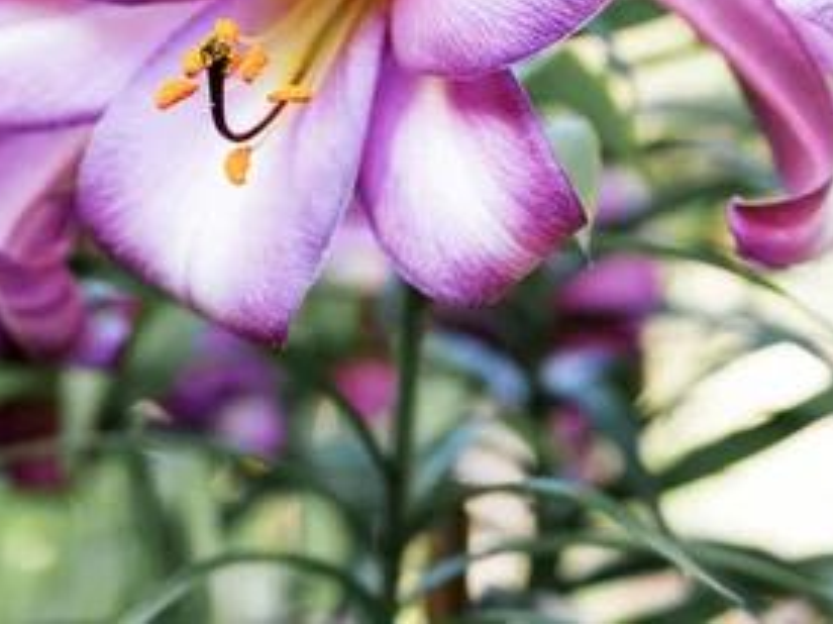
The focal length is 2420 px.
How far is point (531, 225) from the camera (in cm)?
52.5
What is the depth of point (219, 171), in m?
0.575
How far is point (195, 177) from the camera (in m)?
0.573
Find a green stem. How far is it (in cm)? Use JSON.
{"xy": [404, 440], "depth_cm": 68.8}
